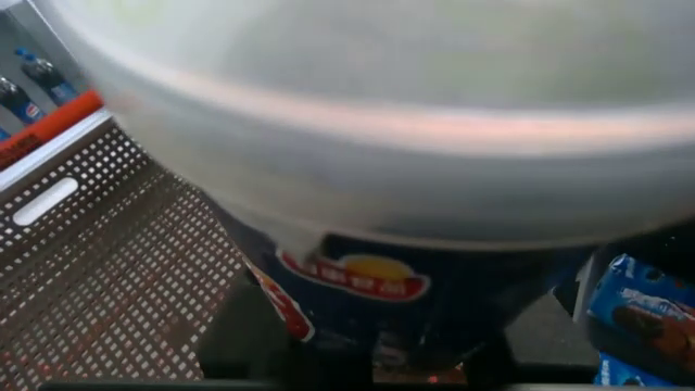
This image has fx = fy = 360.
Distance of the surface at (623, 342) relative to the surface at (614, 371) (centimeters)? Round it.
11 centimeters

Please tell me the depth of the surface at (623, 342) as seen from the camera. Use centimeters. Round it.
53 centimeters

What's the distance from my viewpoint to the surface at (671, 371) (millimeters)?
493 millimeters

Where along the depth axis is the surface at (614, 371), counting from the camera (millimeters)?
451 millimeters

